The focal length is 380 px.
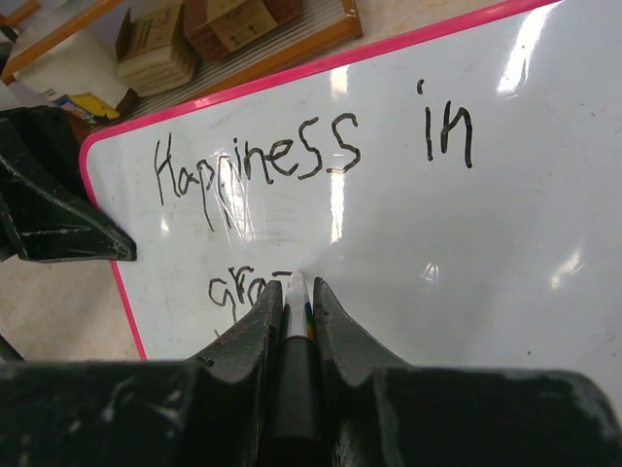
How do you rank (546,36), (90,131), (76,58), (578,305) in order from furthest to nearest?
(90,131)
(76,58)
(578,305)
(546,36)

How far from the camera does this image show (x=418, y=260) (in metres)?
0.194

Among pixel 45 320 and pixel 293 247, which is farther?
pixel 45 320

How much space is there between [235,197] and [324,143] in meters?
0.065

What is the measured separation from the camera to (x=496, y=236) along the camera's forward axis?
6.95 inches

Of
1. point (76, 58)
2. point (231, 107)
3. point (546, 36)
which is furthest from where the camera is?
point (76, 58)

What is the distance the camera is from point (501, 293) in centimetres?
18.2

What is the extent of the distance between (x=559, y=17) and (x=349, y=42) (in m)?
0.345

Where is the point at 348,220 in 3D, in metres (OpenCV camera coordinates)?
(0.020, -0.009, 0.204)

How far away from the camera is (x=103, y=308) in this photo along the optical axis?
47.1cm

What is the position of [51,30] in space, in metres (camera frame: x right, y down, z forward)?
(-0.320, -0.255, 0.466)

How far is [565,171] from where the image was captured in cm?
15.9

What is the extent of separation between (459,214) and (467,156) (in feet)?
0.090

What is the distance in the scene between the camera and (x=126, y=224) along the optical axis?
27.5cm

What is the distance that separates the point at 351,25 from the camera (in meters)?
0.432

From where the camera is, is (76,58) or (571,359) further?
(76,58)

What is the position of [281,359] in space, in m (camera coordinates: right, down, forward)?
(-0.007, 0.030, 0.092)

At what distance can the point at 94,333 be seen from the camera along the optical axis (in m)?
0.461

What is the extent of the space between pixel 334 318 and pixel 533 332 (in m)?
0.130

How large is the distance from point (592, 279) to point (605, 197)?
3.7 centimetres

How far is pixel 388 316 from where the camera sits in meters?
0.209

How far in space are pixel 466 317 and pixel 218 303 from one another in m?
0.155

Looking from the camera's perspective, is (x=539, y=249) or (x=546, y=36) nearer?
(x=546, y=36)
